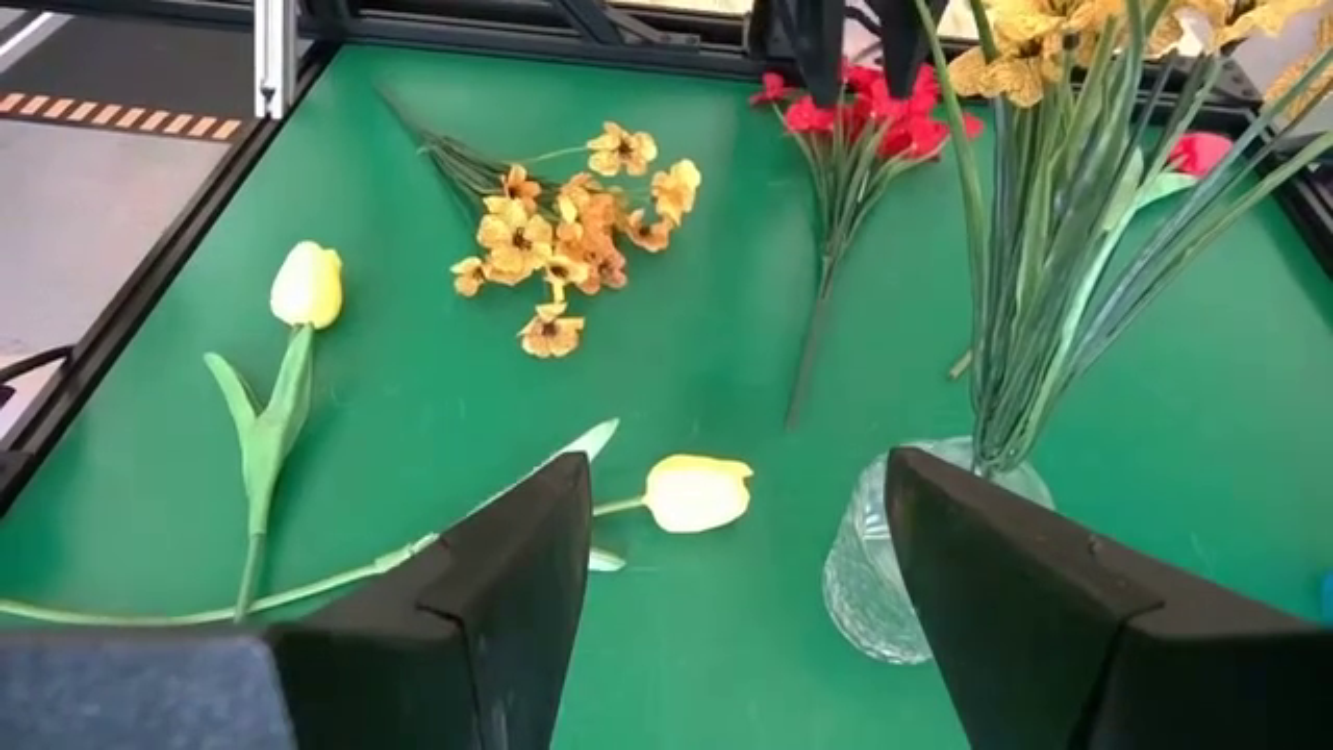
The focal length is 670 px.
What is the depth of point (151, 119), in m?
1.612
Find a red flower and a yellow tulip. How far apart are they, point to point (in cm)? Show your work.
Red flower: pixel (1200, 148), depth ≈ 48.2 cm
Yellow tulip: pixel (303, 301), depth ≈ 34.7 cm
Offset in the image plane ≈ 59.0 cm
Depth offset = 48.2 − 34.7 = 13.5 cm
Distance = √(offset in the image plane² + depth offset²) = √(59.0² + 13.5²) = 60.5 cm
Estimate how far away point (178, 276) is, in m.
0.383
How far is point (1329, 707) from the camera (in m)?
0.042
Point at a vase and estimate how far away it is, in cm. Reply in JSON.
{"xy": [871, 632], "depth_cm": 27.2}
